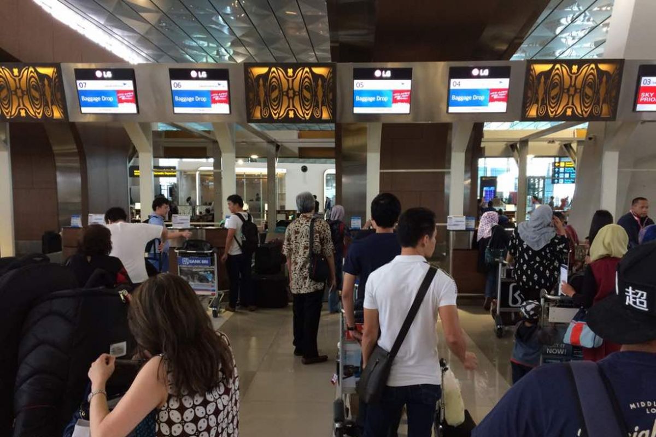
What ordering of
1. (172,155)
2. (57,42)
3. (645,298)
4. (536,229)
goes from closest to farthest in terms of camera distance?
1. (645,298)
2. (536,229)
3. (57,42)
4. (172,155)

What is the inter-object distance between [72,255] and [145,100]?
4.00m

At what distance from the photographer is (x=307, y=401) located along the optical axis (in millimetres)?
3486

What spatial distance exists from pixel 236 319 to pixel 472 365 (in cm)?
435

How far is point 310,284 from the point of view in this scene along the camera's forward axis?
13.4ft

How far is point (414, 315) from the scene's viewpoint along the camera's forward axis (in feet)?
6.01

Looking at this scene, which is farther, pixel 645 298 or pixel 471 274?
pixel 471 274

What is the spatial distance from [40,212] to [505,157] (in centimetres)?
1514

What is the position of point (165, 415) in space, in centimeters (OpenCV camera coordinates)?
(-51, 62, 126)

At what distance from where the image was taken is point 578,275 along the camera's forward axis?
3.05m

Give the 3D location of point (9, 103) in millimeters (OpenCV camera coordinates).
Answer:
(-4959, -1792, 6285)

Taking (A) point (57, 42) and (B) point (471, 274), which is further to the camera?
(A) point (57, 42)

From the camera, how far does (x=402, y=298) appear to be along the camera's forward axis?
6.07 ft

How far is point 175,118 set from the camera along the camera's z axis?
6246 millimetres

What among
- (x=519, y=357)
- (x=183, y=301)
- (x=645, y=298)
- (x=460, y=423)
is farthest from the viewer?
(x=519, y=357)

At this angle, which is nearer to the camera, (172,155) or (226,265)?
(226,265)

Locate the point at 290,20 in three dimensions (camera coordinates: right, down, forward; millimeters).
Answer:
(-868, -4591, 9352)

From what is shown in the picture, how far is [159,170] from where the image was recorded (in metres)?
17.6

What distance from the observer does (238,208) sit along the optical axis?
234 inches

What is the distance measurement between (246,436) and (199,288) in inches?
122

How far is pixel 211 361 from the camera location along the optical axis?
51.7 inches

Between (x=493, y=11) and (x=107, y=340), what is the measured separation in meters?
7.06

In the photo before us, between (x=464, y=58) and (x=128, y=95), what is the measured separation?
5798 millimetres
